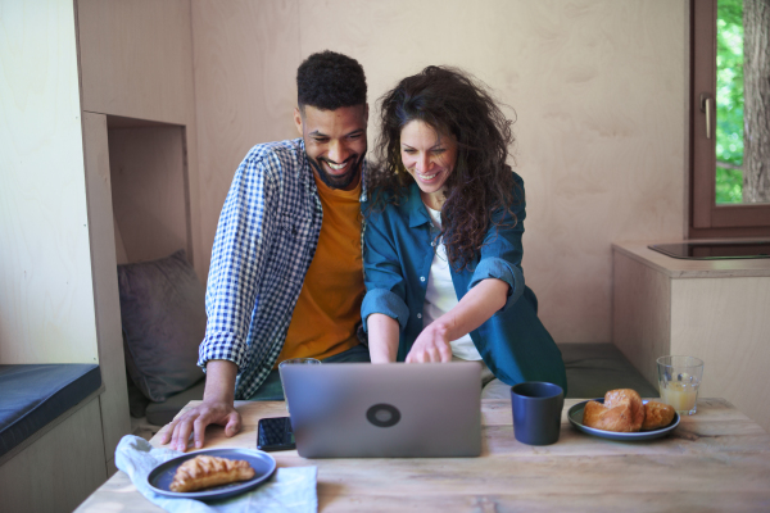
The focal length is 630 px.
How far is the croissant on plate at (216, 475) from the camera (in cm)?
82.3
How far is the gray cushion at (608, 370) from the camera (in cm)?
194.2
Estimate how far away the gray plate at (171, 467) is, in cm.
85.6
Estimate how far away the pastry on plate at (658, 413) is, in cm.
96.3
